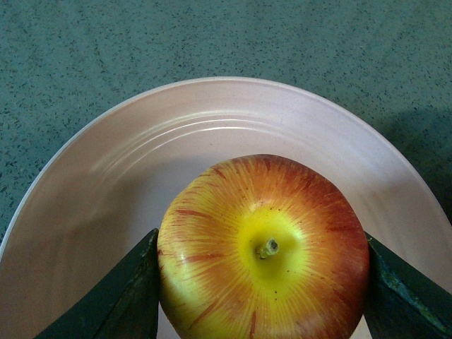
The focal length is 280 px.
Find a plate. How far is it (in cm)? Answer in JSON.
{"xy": [106, 190], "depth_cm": 14.2}
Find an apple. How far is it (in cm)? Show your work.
Pixel: (263, 250)
Edges: (157, 246), (367, 246)
Apparent span = 367 - 157 = 210 px
Actual span ≈ 6.2 cm
Distance from the camera = focal length * actual span / apparent span = 280 * 6.2 / 210 = 8.3 cm
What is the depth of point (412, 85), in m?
0.22
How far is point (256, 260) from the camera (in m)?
0.08
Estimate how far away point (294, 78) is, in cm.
20.8
